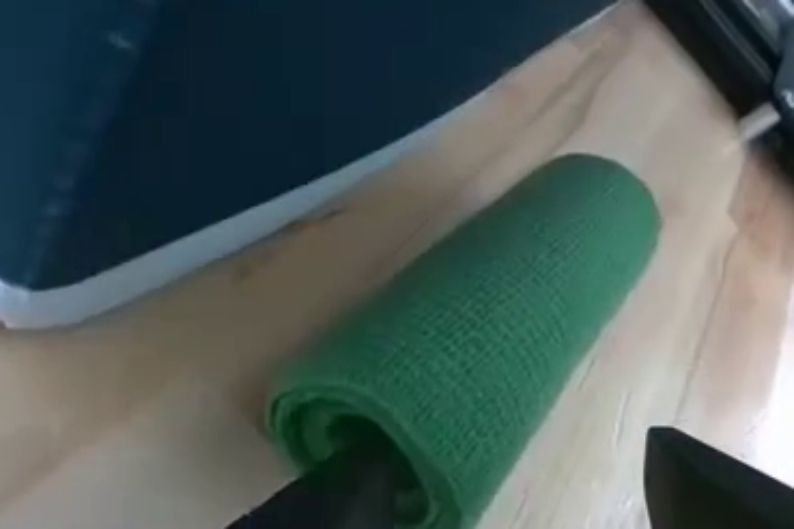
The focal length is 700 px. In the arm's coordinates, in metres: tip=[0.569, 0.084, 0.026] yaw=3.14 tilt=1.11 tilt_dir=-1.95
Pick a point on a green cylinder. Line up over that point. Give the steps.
Green cylinder: at (474, 342)
Going straight down, the gripper lands at: (521, 465)
Offset right in the picture ≈ -0.012 m
Offset up in the picture ≈ 0.017 m
Picture right, in the arm's axes = (cos(yaw), sin(yaw)) = (cos(3.14), sin(3.14)) = (-1.000, 0.002)
Picture up, in the arm's axes = (-sin(yaw), cos(yaw)) = (-0.002, -1.000)
Move = offset right × picture right + offset up × picture up = -0.012 × (-1.000, 0.002) + 0.017 × (-0.002, -1.000) = (0.012, -0.017) m
Goal = tip + move = (0.569, 0.084) + (0.012, -0.017) = (0.581, 0.067) m
Distance to move = √(0.012² + (-0.017)²) = 0.021 m
Lined up before the move (within 0.02 m)? 0.021 ≥ 0.02, so no
